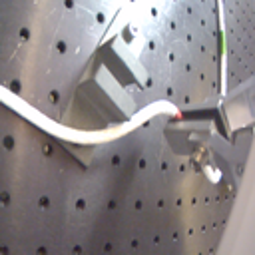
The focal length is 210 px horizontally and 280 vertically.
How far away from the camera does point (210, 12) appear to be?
0.222m

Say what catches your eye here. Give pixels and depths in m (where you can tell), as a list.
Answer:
- fixture (108, 84): 0.109 m
- cable (90, 136)

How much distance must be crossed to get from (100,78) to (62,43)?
38mm

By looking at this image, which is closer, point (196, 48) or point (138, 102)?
point (138, 102)

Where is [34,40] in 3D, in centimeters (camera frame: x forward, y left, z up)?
(11.1, 5.6, 3.9)

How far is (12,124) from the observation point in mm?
104

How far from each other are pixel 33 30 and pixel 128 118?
6.9 cm

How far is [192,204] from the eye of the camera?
0.205 metres

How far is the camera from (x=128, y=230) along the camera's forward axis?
15.2cm

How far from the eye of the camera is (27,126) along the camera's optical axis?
0.109 m

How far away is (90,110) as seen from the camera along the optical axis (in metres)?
0.130

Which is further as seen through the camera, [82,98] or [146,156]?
[146,156]

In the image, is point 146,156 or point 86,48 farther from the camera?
point 146,156

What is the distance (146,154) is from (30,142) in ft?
0.284

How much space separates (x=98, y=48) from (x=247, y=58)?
268 mm

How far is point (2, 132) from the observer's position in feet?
0.331

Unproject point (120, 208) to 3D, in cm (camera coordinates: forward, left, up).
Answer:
(14.8, 0.6, -4.3)

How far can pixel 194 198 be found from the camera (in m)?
0.203
